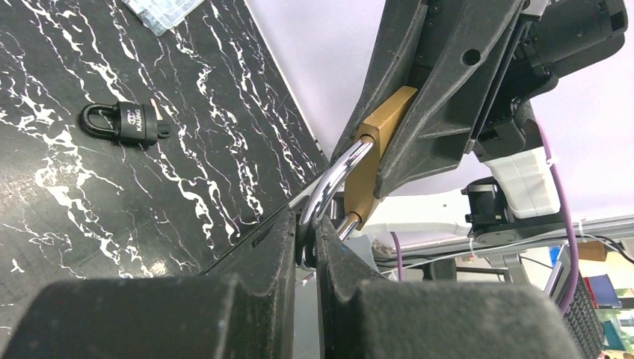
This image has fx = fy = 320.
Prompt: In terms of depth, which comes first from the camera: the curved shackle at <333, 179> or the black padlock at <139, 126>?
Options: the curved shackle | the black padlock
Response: the curved shackle

